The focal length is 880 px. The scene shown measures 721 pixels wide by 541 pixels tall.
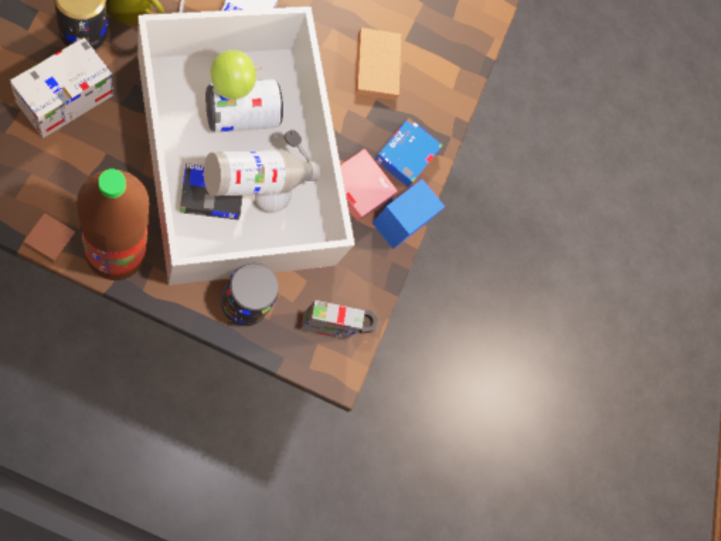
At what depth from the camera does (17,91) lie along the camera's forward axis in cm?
124.2

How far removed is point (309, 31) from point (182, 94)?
226 millimetres

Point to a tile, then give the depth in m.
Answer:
(50, 237), 1.274 m

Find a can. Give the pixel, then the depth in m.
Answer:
(81,10), 1.258 m

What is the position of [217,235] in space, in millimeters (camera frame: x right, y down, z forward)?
(-220, -53, 1338)

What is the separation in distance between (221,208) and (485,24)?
59.2 centimetres

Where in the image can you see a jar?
[250, 293]

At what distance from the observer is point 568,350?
7.748 feet

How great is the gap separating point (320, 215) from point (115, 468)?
0.958 metres

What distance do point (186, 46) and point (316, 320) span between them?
1.591 feet

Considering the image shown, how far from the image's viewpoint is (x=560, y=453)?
2.285 m

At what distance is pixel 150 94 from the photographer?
4.079 feet

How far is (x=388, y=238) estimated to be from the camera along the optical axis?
139.7 cm

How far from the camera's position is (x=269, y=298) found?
4.014 ft

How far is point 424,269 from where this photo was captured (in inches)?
91.12

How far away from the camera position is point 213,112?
4.317ft

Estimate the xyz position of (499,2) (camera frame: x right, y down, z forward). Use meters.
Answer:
(0.244, -0.475, 1.575)
